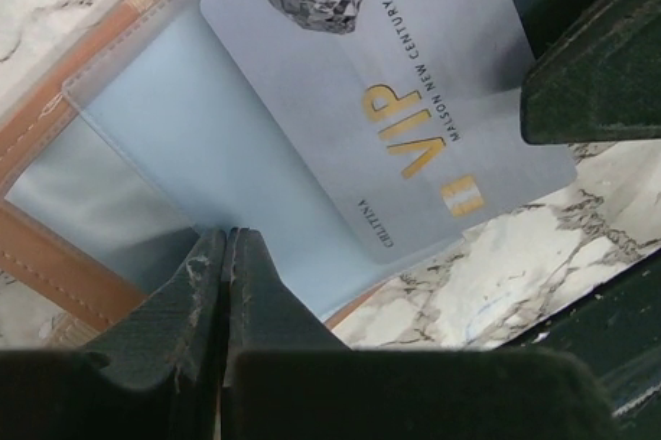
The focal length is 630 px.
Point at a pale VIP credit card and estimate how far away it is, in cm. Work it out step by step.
Pixel: (365, 25)
Opposite edges: (283, 129), (515, 13)
Apparent span = sqrt((515 - 283)**2 + (129 - 13)**2) = 259 px
Real span ~ 5.6 cm
Depth = focal length * real span / apparent span = 630 * 5.6 / 259 = 13.6 cm
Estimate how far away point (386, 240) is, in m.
0.160
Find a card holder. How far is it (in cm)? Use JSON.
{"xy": [64, 207], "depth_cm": 13.7}
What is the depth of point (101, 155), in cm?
13.6
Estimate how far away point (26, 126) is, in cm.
12.9
